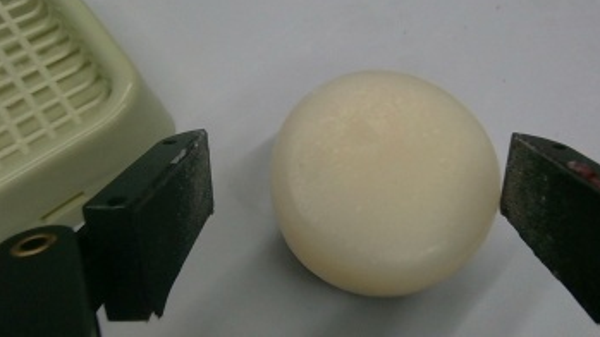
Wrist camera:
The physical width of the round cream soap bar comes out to 6.3cm.
